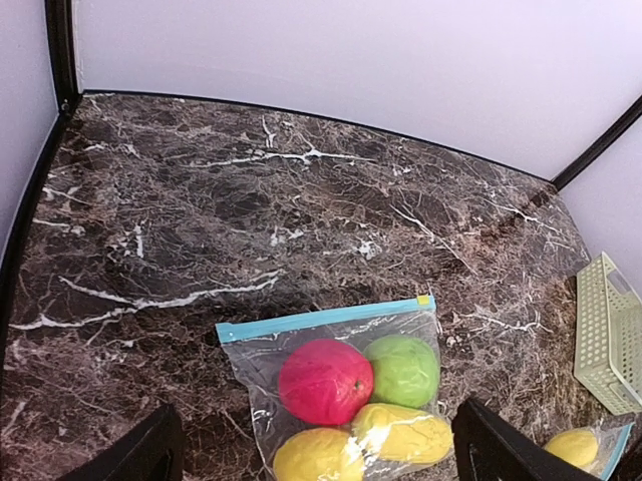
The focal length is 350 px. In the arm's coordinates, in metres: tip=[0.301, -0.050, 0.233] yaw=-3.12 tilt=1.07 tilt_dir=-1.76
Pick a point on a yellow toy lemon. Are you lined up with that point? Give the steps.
Yellow toy lemon: at (322, 453)
Spot straight below the gripper: (233, 441)
Gap right in the picture ≈ 0.058 m
Gap up in the picture ≈ -0.008 m
Picture right, in the arm's axes = (cos(yaw), sin(yaw)) = (cos(-3.12), sin(-3.12)) = (-1.000, -0.022)
Picture up, in the arm's axes = (-sin(yaw), cos(yaw)) = (0.022, -1.000)
Move = gap right × picture right + gap up × picture up = 0.058 × (-1.000, -0.022) + (-0.008) × (0.022, -1.000) = (-0.058, 0.007) m
New position = tip + move = (0.301, -0.050) + (-0.058, 0.007) = (0.243, -0.043) m
Distance to move = √((-0.058)² + 0.007²) = 0.058 m
Lined up (within 0.02 m)? 0.058 ≥ 0.02, so no
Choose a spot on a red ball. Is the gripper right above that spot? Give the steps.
Red ball: at (326, 378)
Spot straight below the gripper: (233, 441)
Gap right in the picture ≈ 0.057 m
Gap up in the picture ≈ 0.050 m
Picture right, in the arm's axes = (cos(yaw), sin(yaw)) = (cos(-3.12), sin(-3.12)) = (-1.000, -0.022)
Picture up, in the arm's axes = (-sin(yaw), cos(yaw)) = (0.022, -1.000)
Move = gap right × picture right + gap up × picture up = 0.057 × (-1.000, -0.022) + 0.050 × (0.022, -1.000) = (-0.056, -0.051) m
New position = tip + move = (0.301, -0.050) + (-0.056, -0.051) = (0.245, -0.101) m
Distance to move = √((-0.056)² + (-0.051)²) = 0.076 m
Lined up (within 0.02 m)? 0.076 ≥ 0.02, so no
